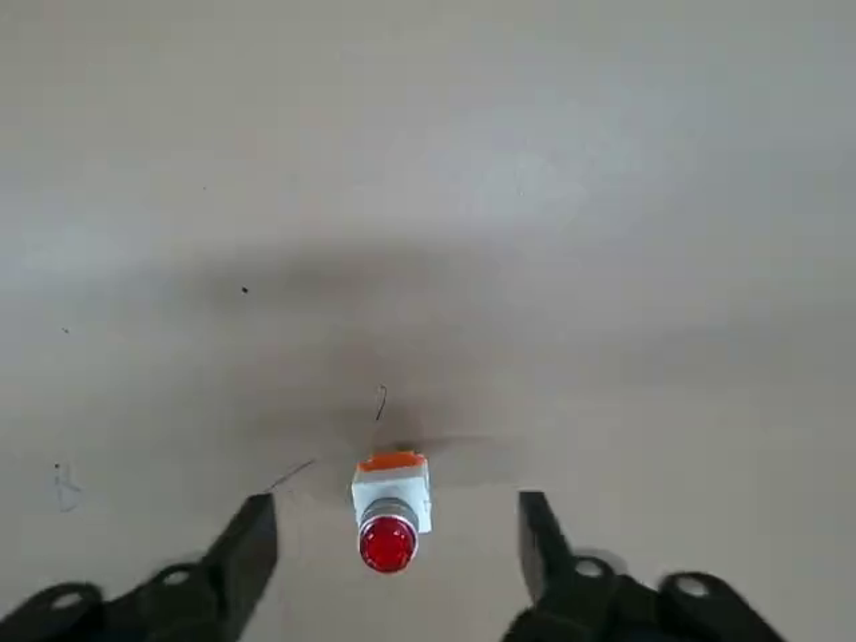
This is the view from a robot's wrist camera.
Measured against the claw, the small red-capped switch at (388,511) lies left.
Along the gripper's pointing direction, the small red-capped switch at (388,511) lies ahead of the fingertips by 7.5 cm.
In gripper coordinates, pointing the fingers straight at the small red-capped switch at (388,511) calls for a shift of 1.0 cm to the left and 4.0 cm down.
